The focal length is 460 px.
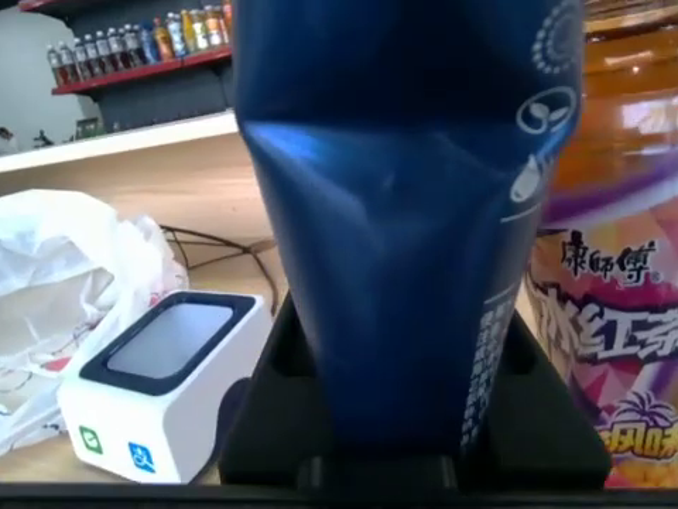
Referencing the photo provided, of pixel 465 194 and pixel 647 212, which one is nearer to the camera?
pixel 465 194

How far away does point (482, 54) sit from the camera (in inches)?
1.68

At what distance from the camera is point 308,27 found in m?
0.043

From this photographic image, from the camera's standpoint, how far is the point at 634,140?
11.4 centimetres

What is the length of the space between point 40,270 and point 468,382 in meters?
0.616

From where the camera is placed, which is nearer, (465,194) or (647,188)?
(465,194)

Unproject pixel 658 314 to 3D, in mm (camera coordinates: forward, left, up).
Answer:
(128, -90, -17)

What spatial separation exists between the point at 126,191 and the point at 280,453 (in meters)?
0.714

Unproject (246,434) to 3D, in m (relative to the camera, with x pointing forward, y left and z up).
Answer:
(0.071, 0.014, -0.027)

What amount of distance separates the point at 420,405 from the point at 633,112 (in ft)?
0.322

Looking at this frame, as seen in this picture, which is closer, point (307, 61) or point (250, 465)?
point (307, 61)

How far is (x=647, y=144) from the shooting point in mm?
114

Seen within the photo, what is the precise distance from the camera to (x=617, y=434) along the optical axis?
0.150 m

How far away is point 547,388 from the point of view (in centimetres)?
7.6

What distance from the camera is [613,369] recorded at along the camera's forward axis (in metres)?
0.141

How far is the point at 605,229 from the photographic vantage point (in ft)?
0.397

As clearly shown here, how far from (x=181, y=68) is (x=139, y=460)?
218.2 cm
